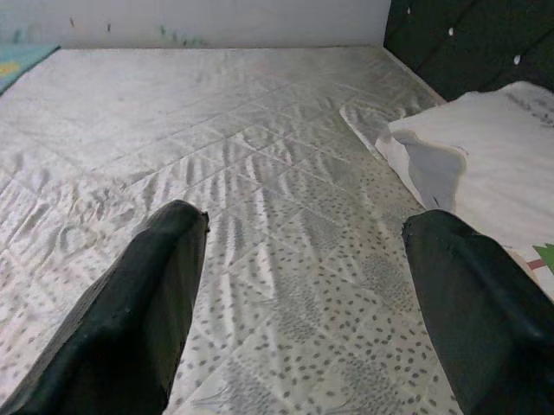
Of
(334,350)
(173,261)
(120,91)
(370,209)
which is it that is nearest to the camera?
(173,261)

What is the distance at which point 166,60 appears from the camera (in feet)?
4.00

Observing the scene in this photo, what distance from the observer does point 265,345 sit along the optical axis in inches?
17.72

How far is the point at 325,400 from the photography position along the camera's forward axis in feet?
1.32

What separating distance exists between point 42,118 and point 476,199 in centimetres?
97.7

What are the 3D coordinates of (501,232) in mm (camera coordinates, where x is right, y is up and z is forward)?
(301, -37, 475)

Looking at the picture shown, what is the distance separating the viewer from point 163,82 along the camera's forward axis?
1068 millimetres

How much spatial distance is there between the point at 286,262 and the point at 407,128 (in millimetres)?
383

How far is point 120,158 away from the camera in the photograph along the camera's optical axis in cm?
75.6

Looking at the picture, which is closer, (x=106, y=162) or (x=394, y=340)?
(x=394, y=340)

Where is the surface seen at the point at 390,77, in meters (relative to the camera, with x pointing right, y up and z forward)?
(0.367, 0.415, 1.146)

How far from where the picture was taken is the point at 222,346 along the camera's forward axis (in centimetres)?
44.7

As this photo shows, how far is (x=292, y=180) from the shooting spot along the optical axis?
0.72m

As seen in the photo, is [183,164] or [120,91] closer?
[183,164]

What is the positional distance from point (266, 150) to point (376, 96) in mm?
443

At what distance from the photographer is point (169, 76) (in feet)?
3.62

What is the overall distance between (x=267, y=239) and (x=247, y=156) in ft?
0.83

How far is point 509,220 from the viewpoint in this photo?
0.47 metres

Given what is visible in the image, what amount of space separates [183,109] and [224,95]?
13.6 cm

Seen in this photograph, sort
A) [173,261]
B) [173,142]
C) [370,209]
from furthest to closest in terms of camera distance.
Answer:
[173,142] > [370,209] > [173,261]

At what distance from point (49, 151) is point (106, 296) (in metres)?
0.86

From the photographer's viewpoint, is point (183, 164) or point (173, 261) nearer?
point (173, 261)

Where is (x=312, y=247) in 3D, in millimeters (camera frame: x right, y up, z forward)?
(57, -71, 581)
